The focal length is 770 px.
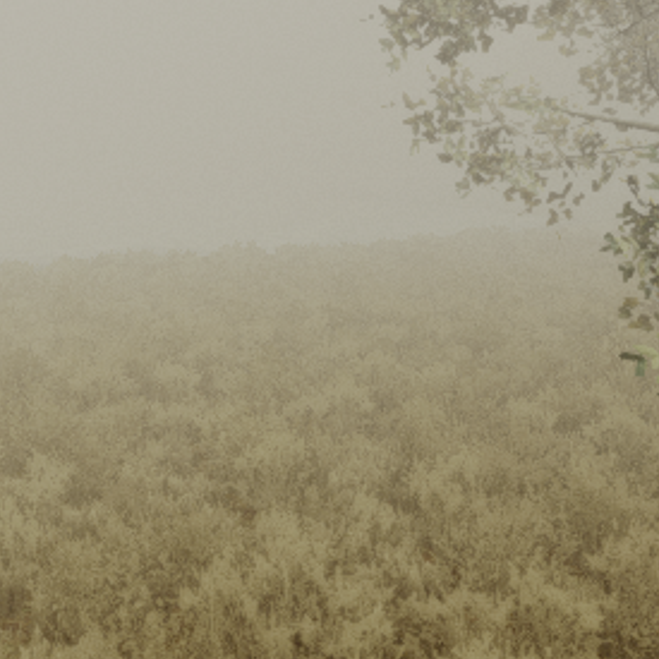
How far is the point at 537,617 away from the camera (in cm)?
492

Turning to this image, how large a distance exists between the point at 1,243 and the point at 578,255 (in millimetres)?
20332

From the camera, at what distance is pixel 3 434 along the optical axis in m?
6.89

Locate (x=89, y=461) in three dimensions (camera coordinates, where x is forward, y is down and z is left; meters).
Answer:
(6.49, 1.06, 2.03)

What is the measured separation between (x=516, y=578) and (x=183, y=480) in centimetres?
316

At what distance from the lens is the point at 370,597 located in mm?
4990

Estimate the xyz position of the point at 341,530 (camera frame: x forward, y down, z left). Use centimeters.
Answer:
(581, 131, -1)

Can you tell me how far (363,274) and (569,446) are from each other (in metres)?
9.69

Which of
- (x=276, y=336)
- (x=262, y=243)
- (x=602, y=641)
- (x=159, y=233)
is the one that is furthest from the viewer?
(x=159, y=233)

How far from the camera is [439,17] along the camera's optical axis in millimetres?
8207

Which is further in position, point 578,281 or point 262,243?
point 262,243

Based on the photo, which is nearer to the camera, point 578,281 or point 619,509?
point 619,509

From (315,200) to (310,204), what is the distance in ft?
15.1

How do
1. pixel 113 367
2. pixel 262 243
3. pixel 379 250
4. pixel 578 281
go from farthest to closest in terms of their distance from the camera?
pixel 262 243 → pixel 379 250 → pixel 578 281 → pixel 113 367

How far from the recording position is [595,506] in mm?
5973

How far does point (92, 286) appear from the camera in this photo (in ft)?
52.8

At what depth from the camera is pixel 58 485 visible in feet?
19.5

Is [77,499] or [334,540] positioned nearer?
[334,540]

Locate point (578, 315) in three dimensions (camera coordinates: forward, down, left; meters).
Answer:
(12.82, -0.39, -3.63)

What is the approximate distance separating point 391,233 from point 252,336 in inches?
1000

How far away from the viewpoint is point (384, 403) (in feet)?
30.3
